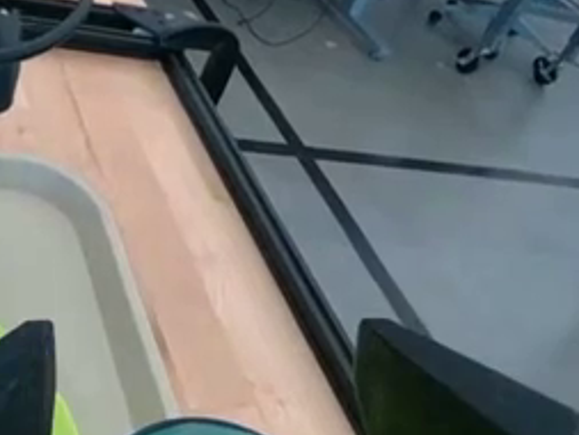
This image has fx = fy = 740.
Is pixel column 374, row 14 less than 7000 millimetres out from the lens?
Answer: Yes.
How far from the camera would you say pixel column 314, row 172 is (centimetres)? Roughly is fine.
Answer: 245 centimetres.
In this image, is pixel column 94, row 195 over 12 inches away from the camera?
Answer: Yes.
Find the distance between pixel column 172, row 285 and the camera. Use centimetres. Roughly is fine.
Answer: 52 centimetres.
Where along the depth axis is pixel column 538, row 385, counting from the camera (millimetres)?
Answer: 2099 millimetres.
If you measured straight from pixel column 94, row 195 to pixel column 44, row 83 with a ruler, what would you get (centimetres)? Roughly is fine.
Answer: 19 centimetres.
